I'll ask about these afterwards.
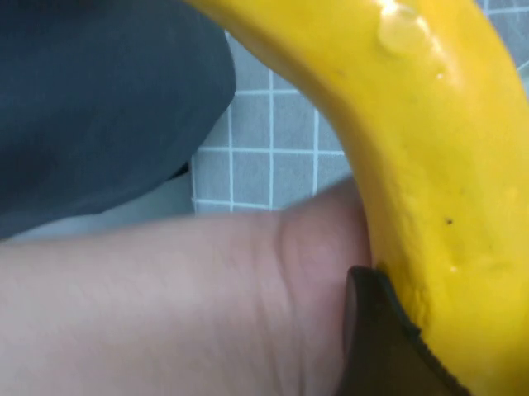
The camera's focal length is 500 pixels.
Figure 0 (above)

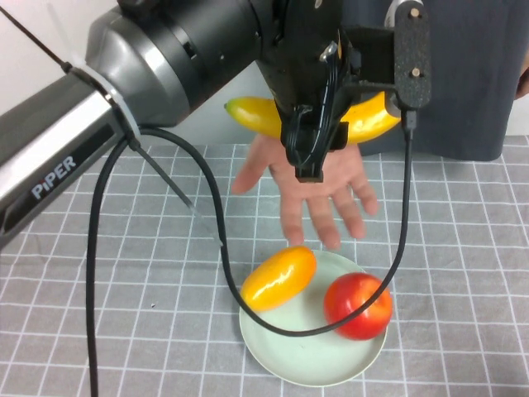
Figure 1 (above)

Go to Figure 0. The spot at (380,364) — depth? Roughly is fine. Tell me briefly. Somewhere near 7 centimetres.
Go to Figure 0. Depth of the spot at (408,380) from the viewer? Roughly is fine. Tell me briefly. Approximately 7 centimetres.
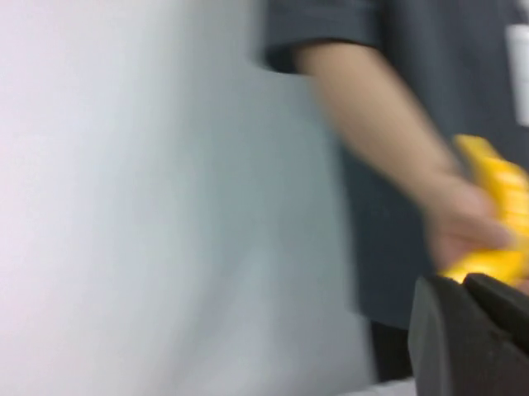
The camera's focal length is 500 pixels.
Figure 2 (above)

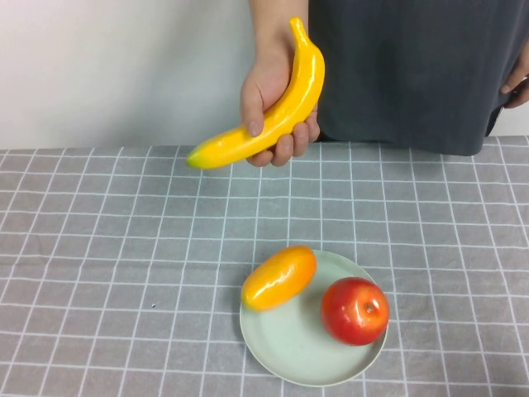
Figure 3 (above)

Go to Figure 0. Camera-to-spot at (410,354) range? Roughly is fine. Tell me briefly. 7 centimetres, roughly.
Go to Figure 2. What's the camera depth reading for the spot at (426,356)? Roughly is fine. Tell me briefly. 10 centimetres or so.
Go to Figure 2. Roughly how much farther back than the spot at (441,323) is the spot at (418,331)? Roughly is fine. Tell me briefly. Close to 2 centimetres.
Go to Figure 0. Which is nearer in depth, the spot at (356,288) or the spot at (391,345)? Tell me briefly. the spot at (391,345)
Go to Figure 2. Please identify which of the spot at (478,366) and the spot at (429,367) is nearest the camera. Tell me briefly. Pretty sure it's the spot at (478,366).
